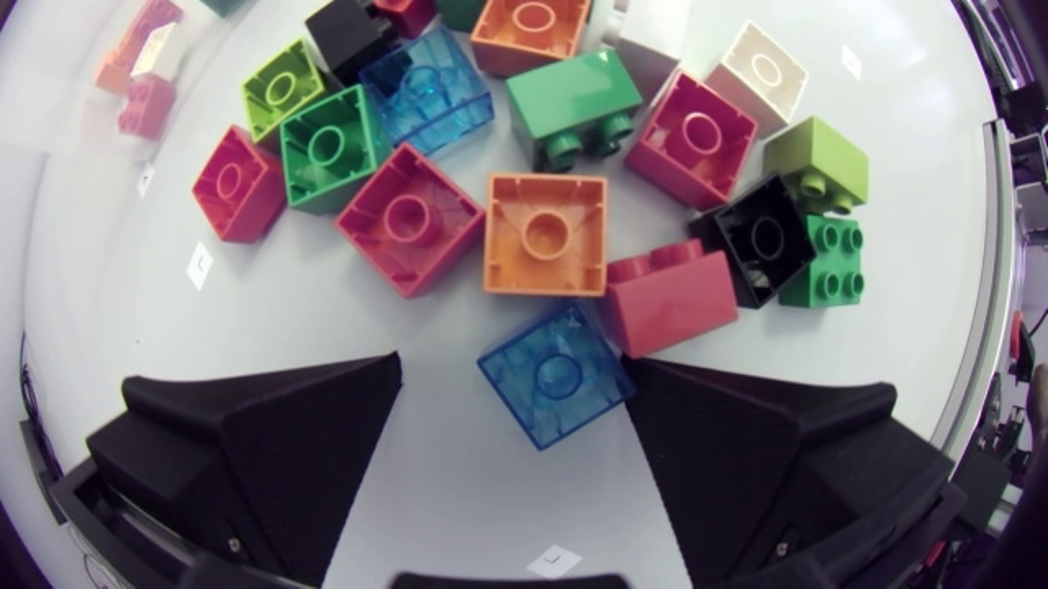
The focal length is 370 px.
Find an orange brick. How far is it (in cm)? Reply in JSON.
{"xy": [547, 206], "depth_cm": 10.2}
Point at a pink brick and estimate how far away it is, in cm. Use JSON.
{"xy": [238, 188], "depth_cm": 10.2}
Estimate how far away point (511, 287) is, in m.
0.097
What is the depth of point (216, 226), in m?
0.101
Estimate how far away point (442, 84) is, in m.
0.103
